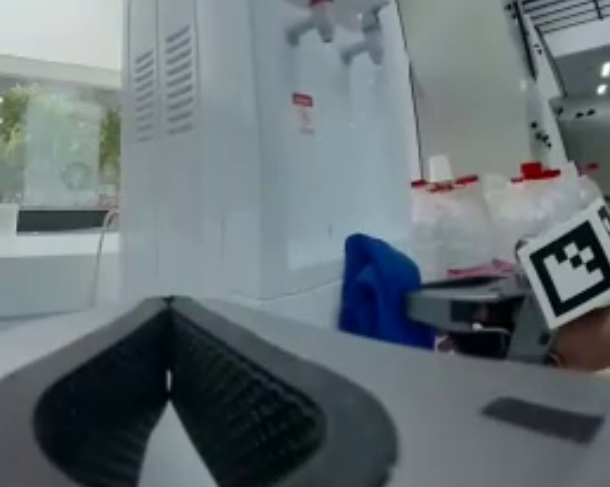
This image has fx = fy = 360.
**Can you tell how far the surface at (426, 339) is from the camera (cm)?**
Approximately 38.0 centimeters.

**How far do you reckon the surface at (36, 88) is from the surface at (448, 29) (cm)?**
Roughly 148.0 centimeters.

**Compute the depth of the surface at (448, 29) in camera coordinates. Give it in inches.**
I'd say 50.3 inches.

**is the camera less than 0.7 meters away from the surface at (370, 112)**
yep

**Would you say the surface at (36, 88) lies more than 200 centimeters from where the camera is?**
nope

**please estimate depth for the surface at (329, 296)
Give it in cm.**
Roughly 36.3 centimeters.

